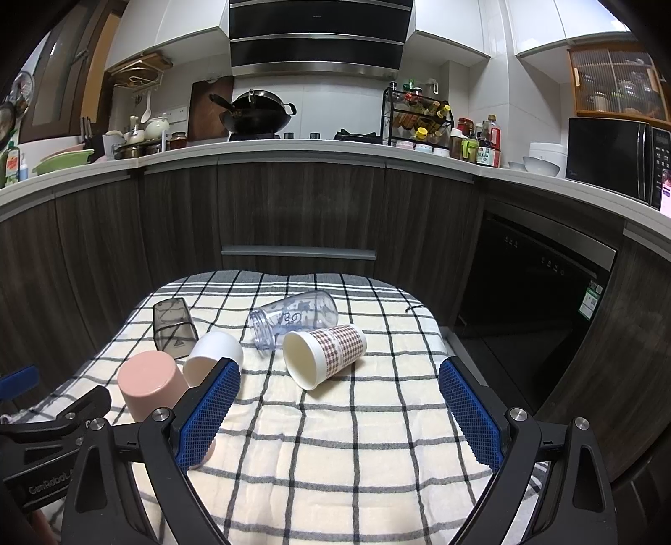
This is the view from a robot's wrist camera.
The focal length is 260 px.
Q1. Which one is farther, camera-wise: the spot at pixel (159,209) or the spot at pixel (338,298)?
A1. the spot at pixel (159,209)

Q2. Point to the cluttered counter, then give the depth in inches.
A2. (293,145), 30 inches

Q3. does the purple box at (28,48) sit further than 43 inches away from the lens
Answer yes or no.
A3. not in frame

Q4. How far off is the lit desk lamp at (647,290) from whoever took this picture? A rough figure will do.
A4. not in the image

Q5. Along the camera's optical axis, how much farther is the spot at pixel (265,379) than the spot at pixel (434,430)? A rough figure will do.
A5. 3 inches

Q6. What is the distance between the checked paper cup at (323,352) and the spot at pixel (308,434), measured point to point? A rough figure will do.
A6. 4 inches

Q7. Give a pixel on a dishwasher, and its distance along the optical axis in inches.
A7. (537,285), 23 inches

